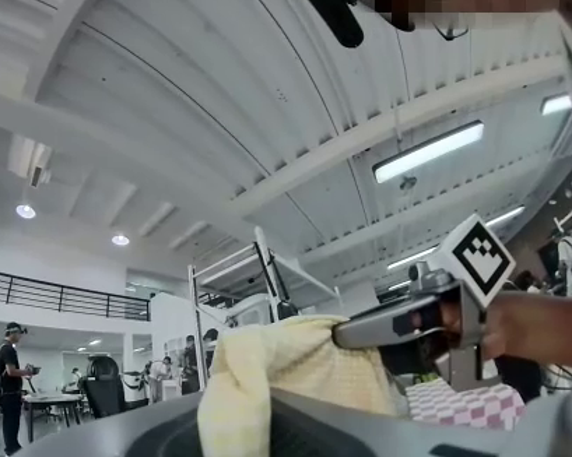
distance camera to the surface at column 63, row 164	340.8 cm
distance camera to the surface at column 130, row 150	122.1 cm
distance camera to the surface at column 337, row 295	255.0 cm
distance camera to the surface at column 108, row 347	479.8 cm
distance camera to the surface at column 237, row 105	145.9 cm
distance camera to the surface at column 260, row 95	145.8 cm
